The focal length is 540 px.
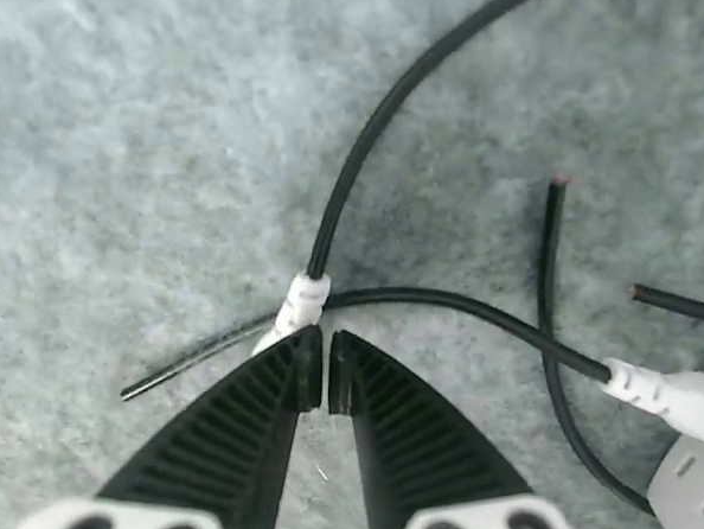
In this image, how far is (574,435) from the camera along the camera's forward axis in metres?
0.149

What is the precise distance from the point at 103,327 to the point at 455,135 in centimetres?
10.1

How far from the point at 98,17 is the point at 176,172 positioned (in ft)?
0.110

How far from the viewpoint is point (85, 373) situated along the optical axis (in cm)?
14.8

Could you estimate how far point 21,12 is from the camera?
0.106m

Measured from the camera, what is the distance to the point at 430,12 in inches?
4.11

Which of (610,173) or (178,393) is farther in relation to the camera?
(178,393)

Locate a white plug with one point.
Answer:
[299,310]

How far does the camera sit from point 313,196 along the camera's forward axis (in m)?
0.123

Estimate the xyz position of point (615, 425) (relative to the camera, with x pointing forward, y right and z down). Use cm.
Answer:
(15.3, 7.4, 4.5)

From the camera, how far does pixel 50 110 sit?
0.115 m

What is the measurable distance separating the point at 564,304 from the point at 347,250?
5.6cm

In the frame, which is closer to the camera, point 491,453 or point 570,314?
point 491,453

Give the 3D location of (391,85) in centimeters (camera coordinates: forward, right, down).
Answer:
(11.1, 0.8, -3.7)

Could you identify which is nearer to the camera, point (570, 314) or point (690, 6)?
point (690, 6)

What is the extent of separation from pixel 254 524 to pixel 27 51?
0.101 meters

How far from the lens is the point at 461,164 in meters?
0.118

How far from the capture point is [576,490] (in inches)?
6.49
